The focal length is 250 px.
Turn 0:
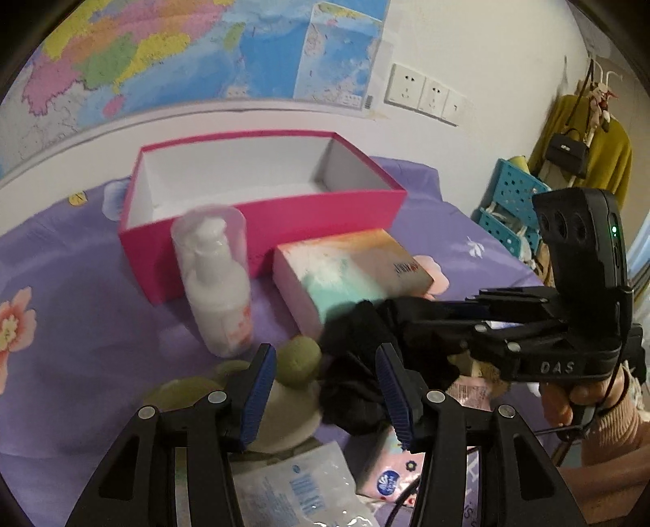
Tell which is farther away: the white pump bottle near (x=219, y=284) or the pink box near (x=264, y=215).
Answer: The pink box
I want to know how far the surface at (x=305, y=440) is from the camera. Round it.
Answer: About 13 cm
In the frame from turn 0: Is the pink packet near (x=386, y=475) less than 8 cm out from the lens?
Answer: No
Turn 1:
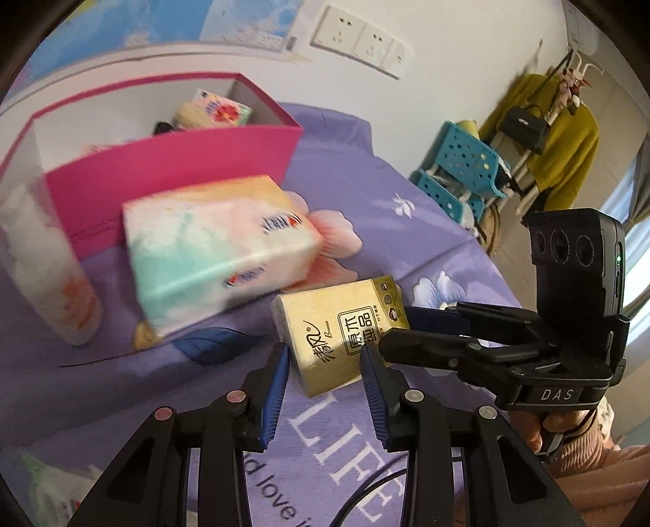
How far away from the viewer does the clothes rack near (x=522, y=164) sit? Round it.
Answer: About 72 cm
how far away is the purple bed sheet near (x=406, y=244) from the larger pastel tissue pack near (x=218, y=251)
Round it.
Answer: About 24 cm
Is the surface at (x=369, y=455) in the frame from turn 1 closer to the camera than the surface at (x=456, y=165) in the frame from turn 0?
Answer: Yes
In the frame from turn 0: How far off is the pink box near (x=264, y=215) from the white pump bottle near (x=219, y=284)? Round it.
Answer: About 8 cm
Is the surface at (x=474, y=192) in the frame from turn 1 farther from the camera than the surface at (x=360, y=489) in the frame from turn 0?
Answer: Yes
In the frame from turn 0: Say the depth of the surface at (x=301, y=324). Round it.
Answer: About 21 cm
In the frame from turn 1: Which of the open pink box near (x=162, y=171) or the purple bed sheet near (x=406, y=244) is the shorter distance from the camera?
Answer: The open pink box
